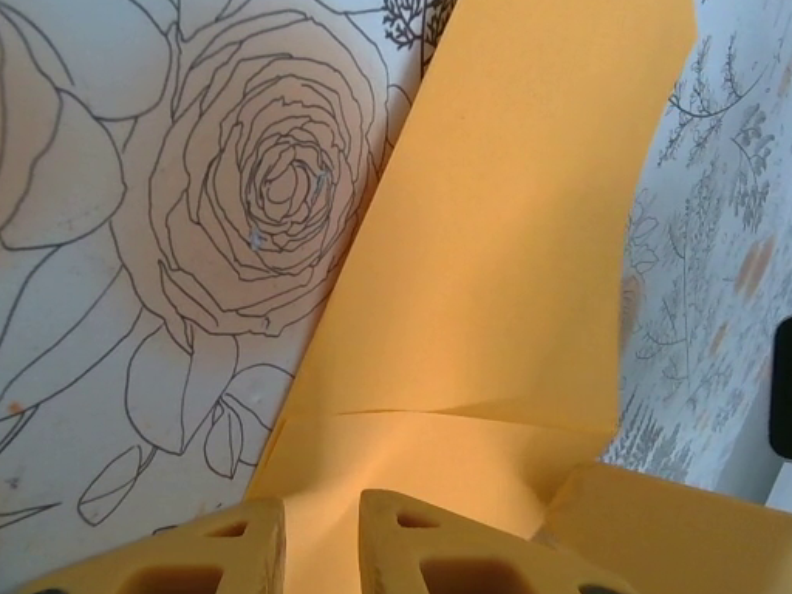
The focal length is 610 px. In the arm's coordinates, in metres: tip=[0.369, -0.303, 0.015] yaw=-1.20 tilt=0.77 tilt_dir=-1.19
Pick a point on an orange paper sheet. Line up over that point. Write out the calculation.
Orange paper sheet: pixel (457, 381)
Spot straight below the gripper: (302, 509)
Offset right in the picture ≈ 0.040 m
Offset up in the picture ≈ 0.006 m
Picture right, in the arm's axes = (cos(yaw), sin(yaw)) = (cos(-1.20), sin(-1.20)) = (0.362, -0.932)
Picture up, in the arm's axes = (-sin(yaw), cos(yaw)) = (0.932, 0.362)
Move = offset right * picture right + offset up * picture up = 0.040 * (0.362, -0.932) + 0.006 * (0.932, 0.362) = (0.020, -0.035) m
Target = tip + move = (0.369, -0.303) + (0.020, -0.035) = (0.389, -0.338) m
Length of the move = sqrt(0.020^2 + (-0.035)^2) = 0.040 m
Lined up before the move (within 0.02 m)? 0.040 >= 0.02, so no
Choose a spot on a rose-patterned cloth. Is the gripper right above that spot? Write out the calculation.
Rose-patterned cloth: pixel (105, 139)
Spot straight below the gripper: (302, 509)
Offset right in the picture ≈ -0.023 m
Offset up in the picture ≈ 0.060 m
Picture right, in the arm's axes = (cos(yaw), sin(yaw)) = (cos(-1.20), sin(-1.20)) = (0.362, -0.932)
Picture up, in the arm's axes = (-sin(yaw), cos(yaw)) = (0.932, 0.362)
Move = offset right * picture right + offset up * picture up = -0.023 * (0.362, -0.932) + 0.060 * (0.932, 0.362) = (0.048, 0.043) m
Target = tip + move = (0.369, -0.303) + (0.048, 0.043) = (0.417, -0.260) m
Length of the move = sqrt(0.048^2 + 0.043^2) = 0.064 m
Lined up (within 0.02 m)? 0.064 >= 0.02, so no
